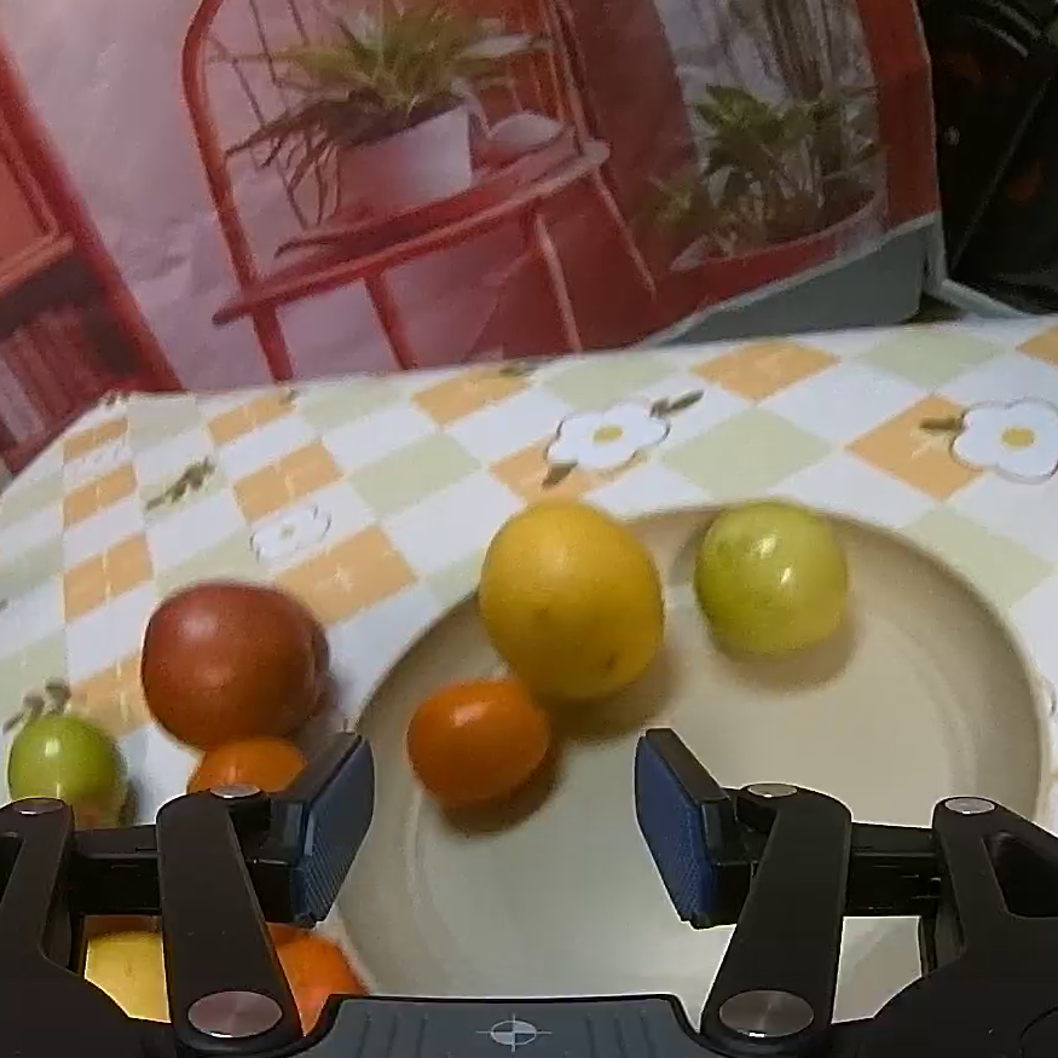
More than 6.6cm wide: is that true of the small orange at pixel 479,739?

no

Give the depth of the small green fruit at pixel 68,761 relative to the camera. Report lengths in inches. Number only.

11.1

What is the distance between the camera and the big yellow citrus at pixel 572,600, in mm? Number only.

250

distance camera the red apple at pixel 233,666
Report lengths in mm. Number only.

280

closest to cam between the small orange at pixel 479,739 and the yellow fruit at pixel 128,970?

yellow fruit

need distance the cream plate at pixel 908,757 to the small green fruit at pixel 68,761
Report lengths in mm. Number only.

269

